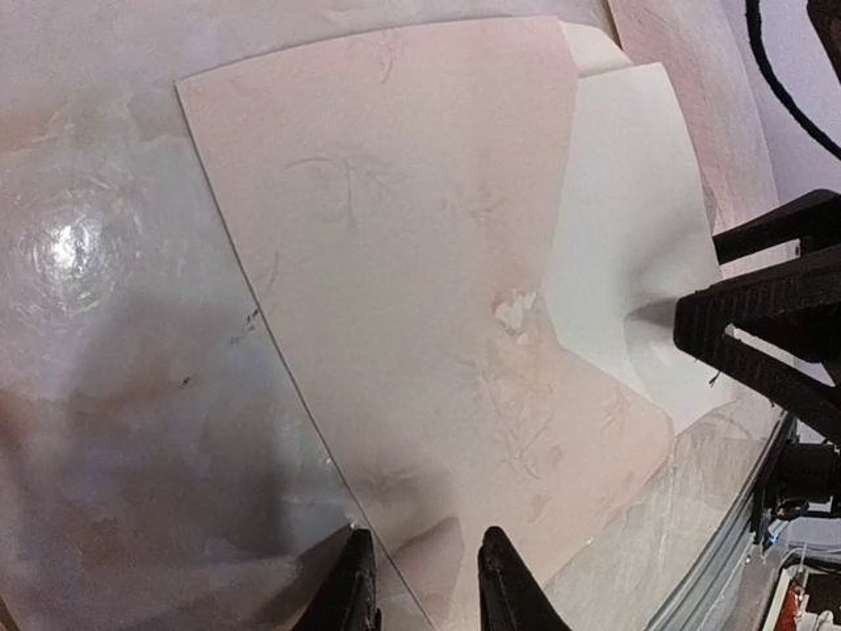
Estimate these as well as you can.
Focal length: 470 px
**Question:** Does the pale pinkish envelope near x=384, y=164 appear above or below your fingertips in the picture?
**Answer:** Above.

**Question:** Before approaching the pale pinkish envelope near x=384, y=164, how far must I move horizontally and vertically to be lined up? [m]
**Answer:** left 0.010 / up 0.073

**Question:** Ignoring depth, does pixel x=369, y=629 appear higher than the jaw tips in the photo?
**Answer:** Nope.

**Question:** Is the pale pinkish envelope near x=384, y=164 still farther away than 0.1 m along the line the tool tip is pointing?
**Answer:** Nope.

